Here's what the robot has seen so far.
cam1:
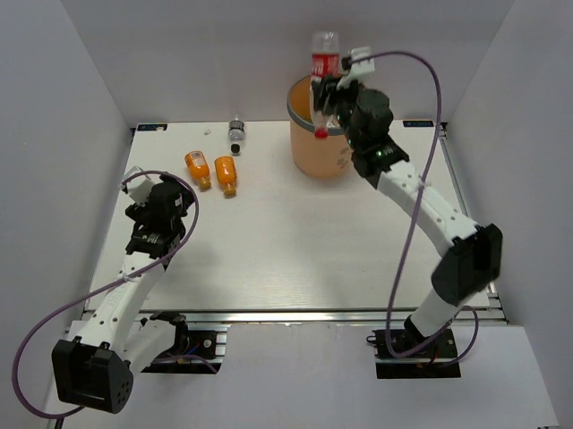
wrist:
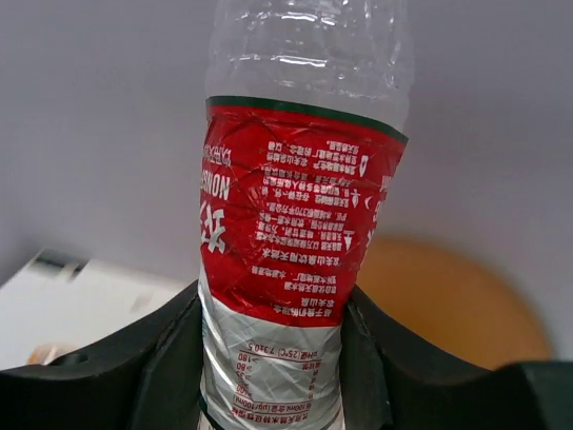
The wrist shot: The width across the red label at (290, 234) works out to 5 centimetres.
